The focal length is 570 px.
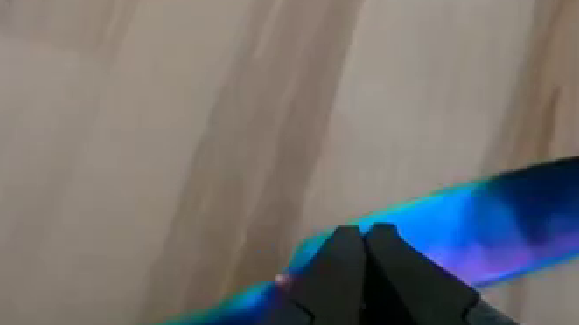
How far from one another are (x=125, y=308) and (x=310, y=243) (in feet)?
0.121

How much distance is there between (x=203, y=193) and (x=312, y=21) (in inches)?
1.71

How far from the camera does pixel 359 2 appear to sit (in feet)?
0.405

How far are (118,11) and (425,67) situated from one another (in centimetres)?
6.7

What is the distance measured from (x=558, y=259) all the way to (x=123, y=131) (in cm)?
9.0

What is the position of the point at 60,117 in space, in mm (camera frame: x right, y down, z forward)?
(-46, -9, 115)

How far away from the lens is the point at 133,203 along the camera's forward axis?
0.368 feet

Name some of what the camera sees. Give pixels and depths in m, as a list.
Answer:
- blue-purple knife [567, 205]: 0.113 m

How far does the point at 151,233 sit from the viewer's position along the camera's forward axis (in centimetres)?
11.1

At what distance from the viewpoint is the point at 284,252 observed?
0.365ft

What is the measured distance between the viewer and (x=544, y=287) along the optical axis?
111mm

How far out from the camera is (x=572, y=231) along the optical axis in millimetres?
112

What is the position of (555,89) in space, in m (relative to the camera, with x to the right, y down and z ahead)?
(0.058, -0.016, 0.121)

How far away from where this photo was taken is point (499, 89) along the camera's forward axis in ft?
0.396

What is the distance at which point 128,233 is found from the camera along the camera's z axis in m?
0.111
